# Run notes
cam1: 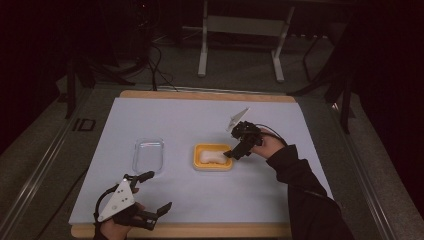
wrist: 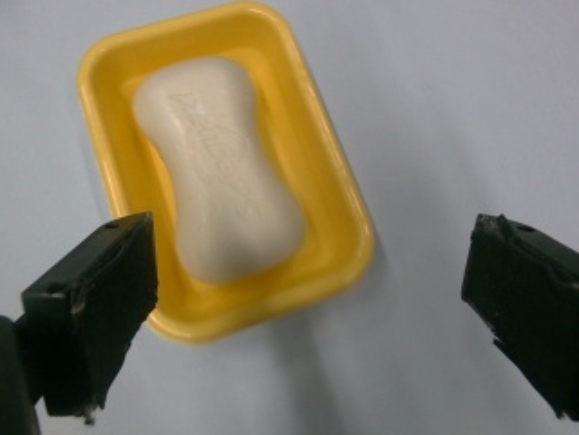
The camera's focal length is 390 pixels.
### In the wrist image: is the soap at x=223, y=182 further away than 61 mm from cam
yes

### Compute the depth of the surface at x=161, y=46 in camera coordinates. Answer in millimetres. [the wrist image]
164 mm

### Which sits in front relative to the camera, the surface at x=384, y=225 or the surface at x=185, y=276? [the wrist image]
the surface at x=185, y=276

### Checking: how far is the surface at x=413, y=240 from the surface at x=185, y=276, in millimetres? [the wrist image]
109 mm

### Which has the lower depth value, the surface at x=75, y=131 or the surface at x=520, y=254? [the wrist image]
the surface at x=520, y=254

